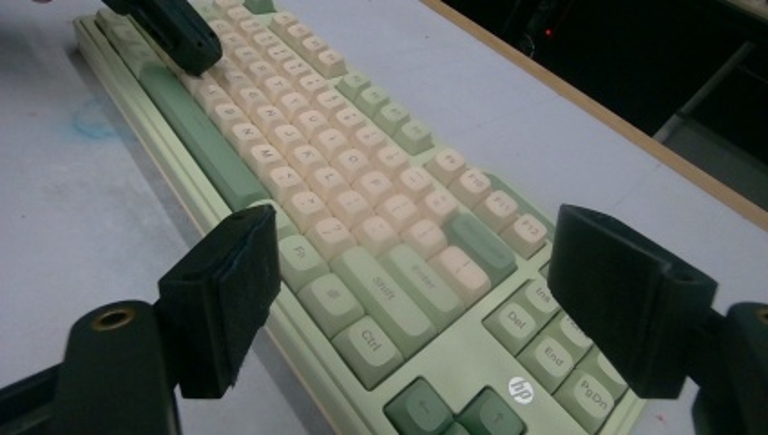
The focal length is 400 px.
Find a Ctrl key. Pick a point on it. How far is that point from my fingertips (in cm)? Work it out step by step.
Where the fingertips would meet: at (414, 240), depth: about 11.2 cm
Ctrl key: at (363, 345), depth: about 14.4 cm
Ahead = object depth - fingertip depth = 14.4 - 11.2 = 3.2 cm
Right of the fingertips: about -1.6 cm
Down from the fingertips: about 4.0 cm
Distance = sqrt(ahead^2 + right^2 + down^2) = sqrt(3.2^2 + (-1.6)^2 + 4.0^2) = 5.4 cm
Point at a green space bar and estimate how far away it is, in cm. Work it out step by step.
Position in the image: (230, 176)
Edges: (187, 147), (214, 126)
Size in the image = sqrt((214 - 187)^2 + (147 - 126)^2) = 34 px
Real size: about 1.7 cm
Depth = focal length * real size / size in the image = 400 * 1.7 / 34 = 20.0 cm
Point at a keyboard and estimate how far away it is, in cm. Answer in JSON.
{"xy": [428, 339], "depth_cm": 15.5}
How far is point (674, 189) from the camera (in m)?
0.346
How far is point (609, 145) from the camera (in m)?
0.369
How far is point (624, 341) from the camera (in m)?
0.076
